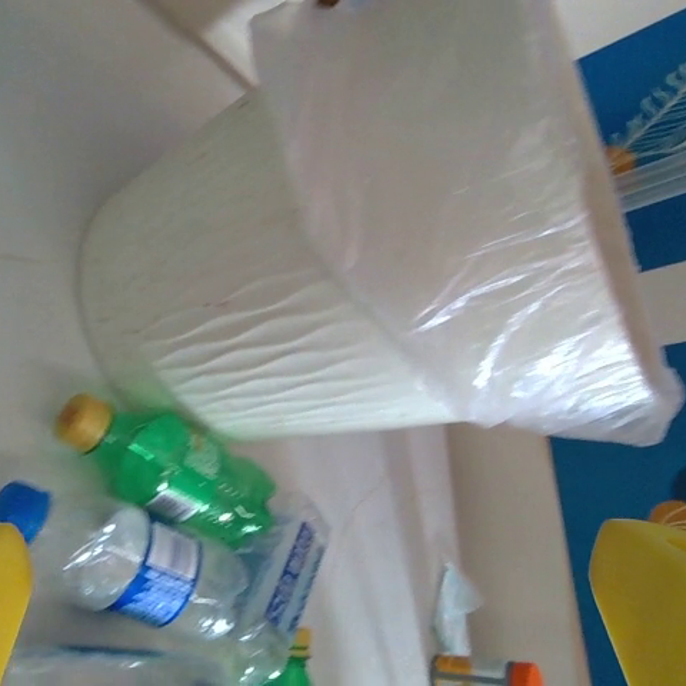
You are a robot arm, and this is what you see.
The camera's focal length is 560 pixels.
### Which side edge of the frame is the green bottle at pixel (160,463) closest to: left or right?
Left

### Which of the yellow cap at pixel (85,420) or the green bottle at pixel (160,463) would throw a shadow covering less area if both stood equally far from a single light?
The yellow cap

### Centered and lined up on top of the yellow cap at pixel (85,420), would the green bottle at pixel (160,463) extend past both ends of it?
Yes

